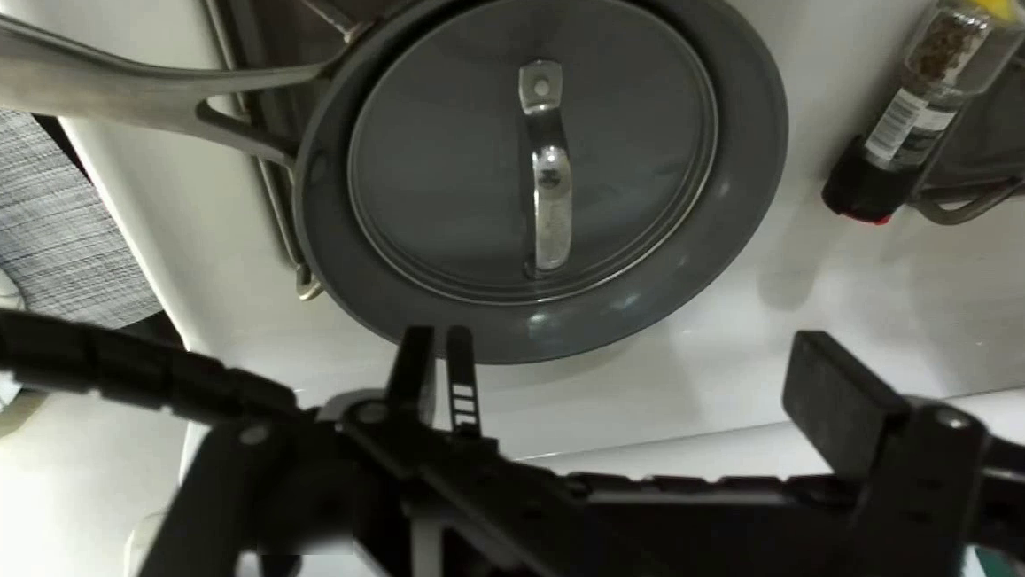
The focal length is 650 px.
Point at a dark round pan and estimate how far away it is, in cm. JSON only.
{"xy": [561, 327], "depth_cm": 34.4}
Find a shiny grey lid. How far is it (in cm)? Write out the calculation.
Position in the image: (443, 183)
Endpoints: (350, 147), (715, 147)
Size in the image = 715 - 350 = 365 px
Real size ~ 15.5 cm
Depth = focal length * real size / size in the image = 650 * 15.5 / 365 = 27.6 cm
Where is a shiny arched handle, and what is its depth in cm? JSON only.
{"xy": [541, 74], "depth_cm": 24.6}
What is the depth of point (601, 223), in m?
0.311
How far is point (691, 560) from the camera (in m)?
0.085
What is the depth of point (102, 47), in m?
0.279
